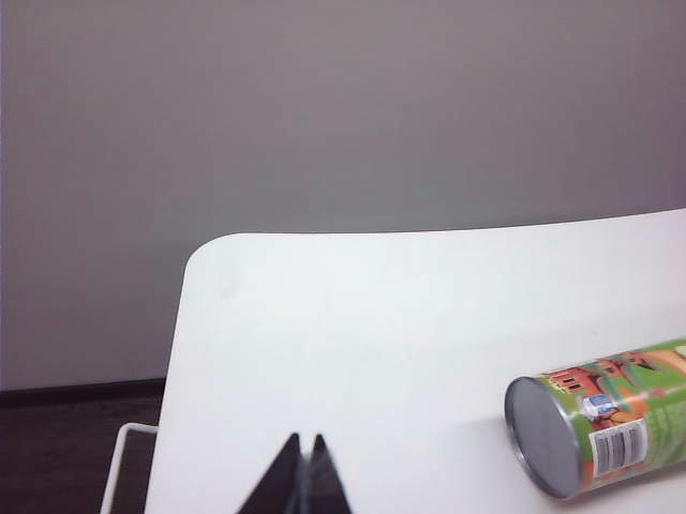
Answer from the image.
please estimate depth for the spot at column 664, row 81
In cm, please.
It's roughly 80.2 cm from the lens.

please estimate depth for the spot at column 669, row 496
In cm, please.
It's roughly 28.5 cm from the lens.

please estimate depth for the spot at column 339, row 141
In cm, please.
It's roughly 79.3 cm from the lens.

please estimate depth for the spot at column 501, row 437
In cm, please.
It's roughly 31.5 cm from the lens.

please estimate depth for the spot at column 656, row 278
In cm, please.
It's roughly 44.1 cm from the lens.

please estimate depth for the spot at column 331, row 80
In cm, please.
It's roughly 72.6 cm from the lens.

